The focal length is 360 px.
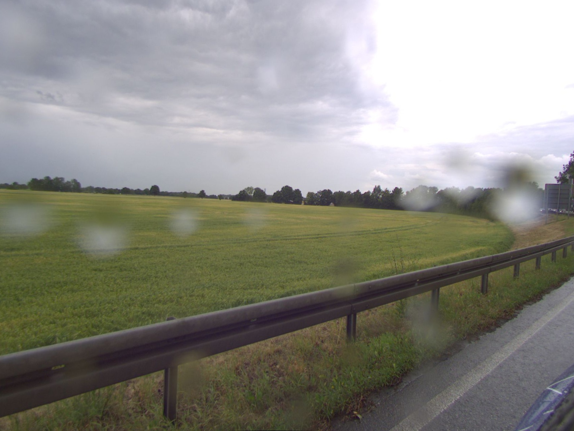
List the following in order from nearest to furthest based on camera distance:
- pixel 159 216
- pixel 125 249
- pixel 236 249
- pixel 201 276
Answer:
pixel 201 276, pixel 125 249, pixel 236 249, pixel 159 216

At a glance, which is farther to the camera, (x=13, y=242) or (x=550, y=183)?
(x=550, y=183)

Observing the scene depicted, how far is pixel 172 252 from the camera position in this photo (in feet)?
61.1

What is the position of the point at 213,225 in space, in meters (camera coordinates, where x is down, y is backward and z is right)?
(1.03, -39.49, -8.16)

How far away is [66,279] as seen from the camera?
11.1m

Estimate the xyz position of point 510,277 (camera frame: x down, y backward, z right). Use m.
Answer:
(1.25, -7.74, 4.71)

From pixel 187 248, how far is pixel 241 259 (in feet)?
14.2

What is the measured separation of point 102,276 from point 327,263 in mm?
9838

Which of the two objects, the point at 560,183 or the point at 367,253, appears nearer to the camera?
the point at 367,253

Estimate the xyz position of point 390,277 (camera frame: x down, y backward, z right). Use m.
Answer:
(2.30, -14.02, 3.98)

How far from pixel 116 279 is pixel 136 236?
548 inches

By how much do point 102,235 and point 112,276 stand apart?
14.4 meters

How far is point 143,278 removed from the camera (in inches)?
482

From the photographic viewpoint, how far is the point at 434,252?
23205mm

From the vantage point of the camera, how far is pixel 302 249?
22288 millimetres

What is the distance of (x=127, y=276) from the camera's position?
12.2 metres

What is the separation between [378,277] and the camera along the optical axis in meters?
14.3

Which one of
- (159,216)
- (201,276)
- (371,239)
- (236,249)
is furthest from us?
(159,216)

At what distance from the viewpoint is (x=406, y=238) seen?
114 ft

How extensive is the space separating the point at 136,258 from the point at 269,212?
62064 millimetres

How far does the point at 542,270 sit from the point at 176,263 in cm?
1290

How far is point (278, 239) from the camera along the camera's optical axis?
90.7 feet

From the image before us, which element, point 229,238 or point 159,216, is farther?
point 159,216
